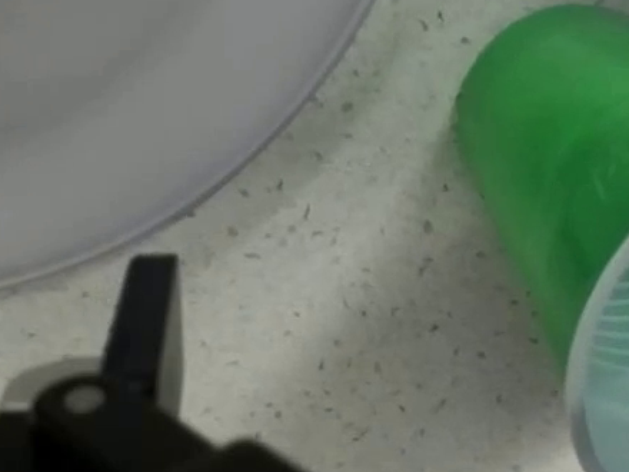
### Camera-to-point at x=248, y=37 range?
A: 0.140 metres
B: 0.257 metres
B

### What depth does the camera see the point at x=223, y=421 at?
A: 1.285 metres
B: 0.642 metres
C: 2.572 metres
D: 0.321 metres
D

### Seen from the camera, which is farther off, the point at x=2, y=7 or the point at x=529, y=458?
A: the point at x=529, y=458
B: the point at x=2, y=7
A

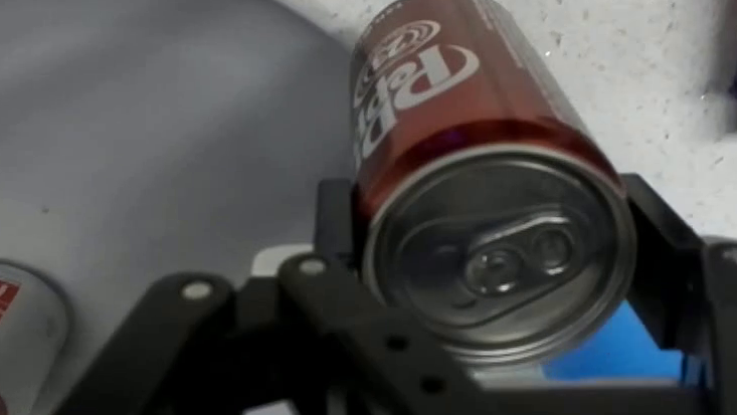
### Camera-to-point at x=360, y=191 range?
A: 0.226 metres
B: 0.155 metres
B

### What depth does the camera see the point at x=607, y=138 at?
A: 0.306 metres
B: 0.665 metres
A

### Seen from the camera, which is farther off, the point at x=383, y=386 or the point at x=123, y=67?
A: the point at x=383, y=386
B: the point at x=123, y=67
B

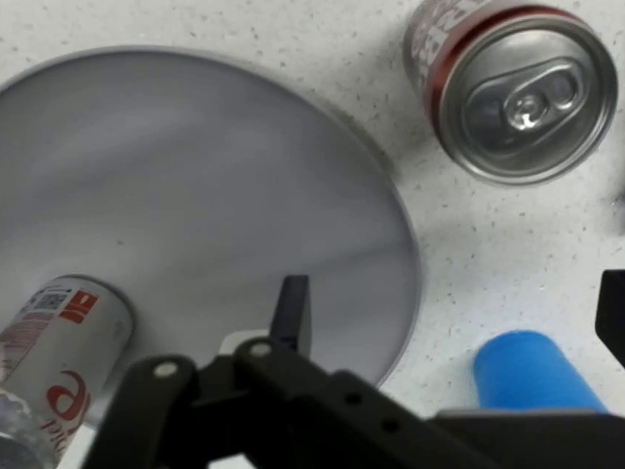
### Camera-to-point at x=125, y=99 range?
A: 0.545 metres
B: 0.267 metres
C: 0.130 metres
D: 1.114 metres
B

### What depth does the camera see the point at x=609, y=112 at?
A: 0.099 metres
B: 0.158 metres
B

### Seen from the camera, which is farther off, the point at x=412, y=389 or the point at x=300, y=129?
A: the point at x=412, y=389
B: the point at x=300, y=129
A

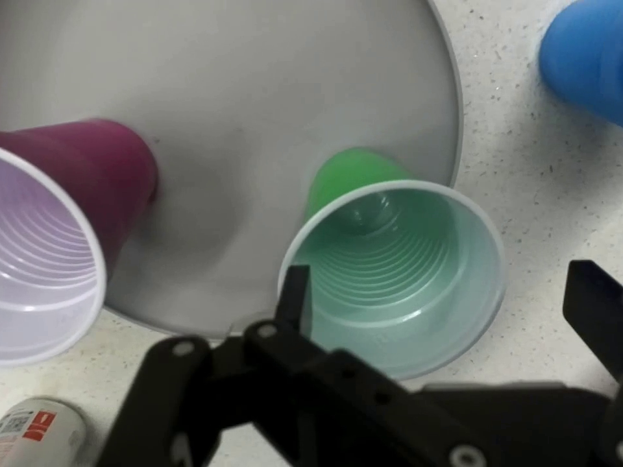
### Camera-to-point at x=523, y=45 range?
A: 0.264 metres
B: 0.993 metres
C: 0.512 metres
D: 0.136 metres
A

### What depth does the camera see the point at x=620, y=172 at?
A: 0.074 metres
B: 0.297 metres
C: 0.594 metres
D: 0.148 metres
B

